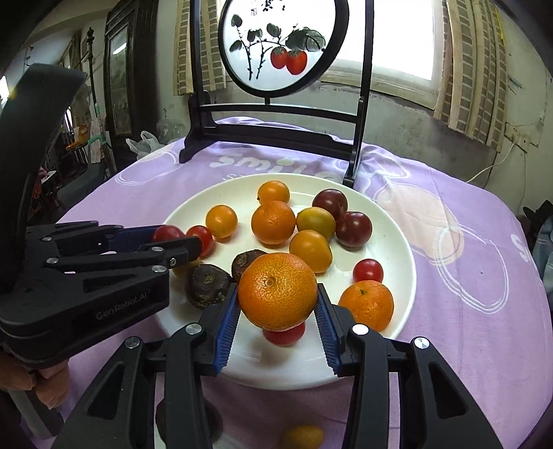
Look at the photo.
(1) Assuming the axes x right, y down, z forward, what is the location of the tangerine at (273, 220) in centimeters relative to the camera?
Solution: -0.4, -1.4, 20.3
